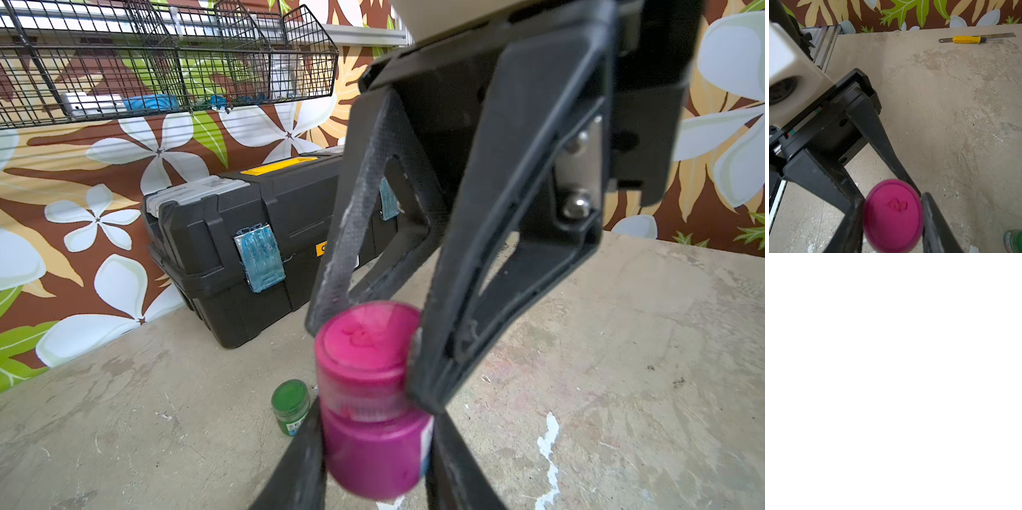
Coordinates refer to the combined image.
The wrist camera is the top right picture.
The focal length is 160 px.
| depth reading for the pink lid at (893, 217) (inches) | 3.3 |
